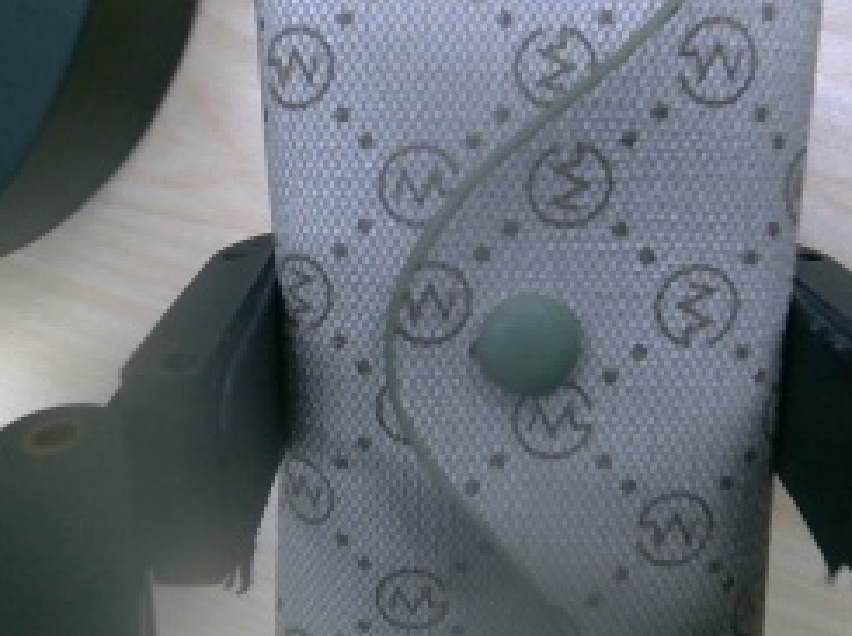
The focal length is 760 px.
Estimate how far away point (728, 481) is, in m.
0.080
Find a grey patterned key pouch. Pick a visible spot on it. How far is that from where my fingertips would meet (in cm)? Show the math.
Where the fingertips would meet: at (503, 283), depth ≈ 11.2 cm
Grey patterned key pouch: at (540, 95), depth ≈ 7.3 cm
Ahead = object depth - fingertip depth = 7.3 - 11.2 = -3.9 cm
Right of the fingertips ≈ 0.0 cm
Down from the fingertips ≈ -2.0 cm
Distance = sqrt(ahead^2 + right^2 + down^2) = sqrt((-3.9)^2 + 0.0^2 + (-2.0)^2) = 4.4 cm
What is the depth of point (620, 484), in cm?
8.0
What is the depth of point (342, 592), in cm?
8.5
